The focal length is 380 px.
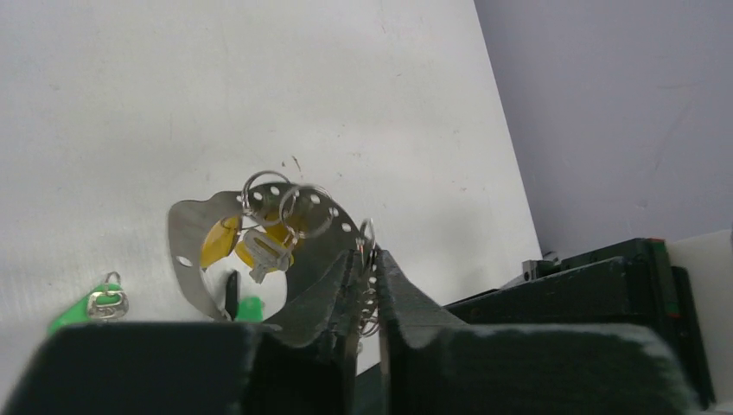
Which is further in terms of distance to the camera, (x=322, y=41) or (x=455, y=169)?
(x=455, y=169)

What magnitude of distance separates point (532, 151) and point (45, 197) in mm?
741

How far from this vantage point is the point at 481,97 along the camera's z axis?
712 mm

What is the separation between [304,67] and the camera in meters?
0.444

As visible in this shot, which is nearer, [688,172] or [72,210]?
[72,210]

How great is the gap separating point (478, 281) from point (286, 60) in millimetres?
410

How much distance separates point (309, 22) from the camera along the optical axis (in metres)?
0.466

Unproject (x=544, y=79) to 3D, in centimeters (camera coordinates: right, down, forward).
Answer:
(32.7, -24.9, 70.3)

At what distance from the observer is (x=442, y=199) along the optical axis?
1.843ft

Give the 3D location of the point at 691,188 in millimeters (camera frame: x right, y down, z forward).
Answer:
(514, -37, 592)

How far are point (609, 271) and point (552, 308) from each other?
0.089ft

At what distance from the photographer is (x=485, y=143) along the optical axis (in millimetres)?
684

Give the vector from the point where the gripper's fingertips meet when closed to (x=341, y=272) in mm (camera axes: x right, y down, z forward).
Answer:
(-7, 0, -35)

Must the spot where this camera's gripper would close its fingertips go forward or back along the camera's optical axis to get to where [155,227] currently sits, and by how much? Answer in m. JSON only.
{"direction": "forward", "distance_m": 0.155}

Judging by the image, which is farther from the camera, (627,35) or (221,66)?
(627,35)

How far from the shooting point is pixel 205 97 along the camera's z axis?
1.171 ft

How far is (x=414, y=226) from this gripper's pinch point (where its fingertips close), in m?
0.363

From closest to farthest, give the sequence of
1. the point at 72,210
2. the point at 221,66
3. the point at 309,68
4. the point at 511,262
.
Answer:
the point at 72,210, the point at 221,66, the point at 309,68, the point at 511,262

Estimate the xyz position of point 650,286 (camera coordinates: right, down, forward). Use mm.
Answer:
(104, 28, 138)

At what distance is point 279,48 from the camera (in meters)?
0.426

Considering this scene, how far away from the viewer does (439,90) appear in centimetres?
62.3

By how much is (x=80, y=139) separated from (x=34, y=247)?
86 millimetres

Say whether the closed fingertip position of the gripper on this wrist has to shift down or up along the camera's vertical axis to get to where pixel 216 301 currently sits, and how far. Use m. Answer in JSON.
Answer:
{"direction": "down", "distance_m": 0.059}

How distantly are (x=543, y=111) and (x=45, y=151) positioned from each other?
73.7 cm

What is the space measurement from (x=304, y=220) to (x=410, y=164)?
37.9cm

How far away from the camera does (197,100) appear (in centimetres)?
35.1

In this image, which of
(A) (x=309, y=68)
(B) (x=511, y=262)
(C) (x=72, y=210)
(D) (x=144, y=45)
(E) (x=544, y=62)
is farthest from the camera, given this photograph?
(E) (x=544, y=62)
